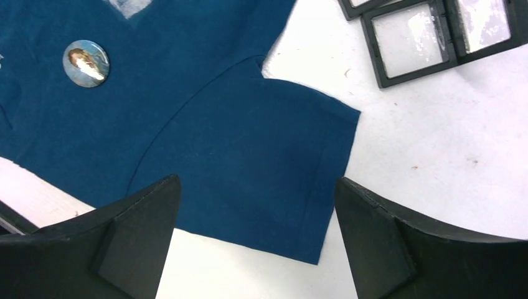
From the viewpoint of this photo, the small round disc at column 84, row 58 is 24.9 centimetres away.
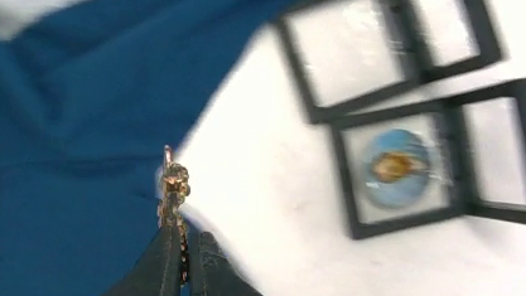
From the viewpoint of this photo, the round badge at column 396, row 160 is 30.2 centimetres away.
